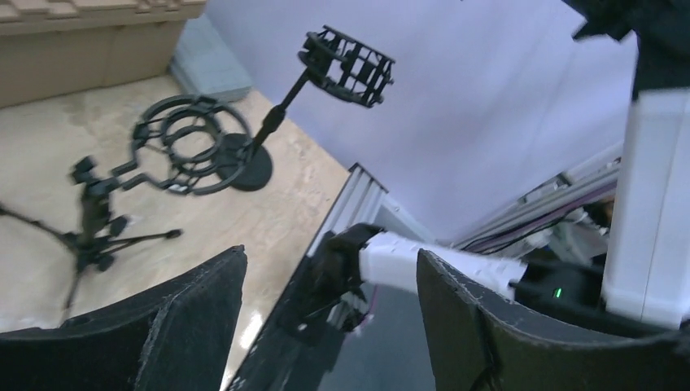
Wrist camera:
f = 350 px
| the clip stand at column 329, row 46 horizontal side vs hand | Left. |
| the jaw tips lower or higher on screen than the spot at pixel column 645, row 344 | Higher. |
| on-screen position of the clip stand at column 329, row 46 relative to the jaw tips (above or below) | Above. |
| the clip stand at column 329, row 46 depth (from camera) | 0.37 m. |
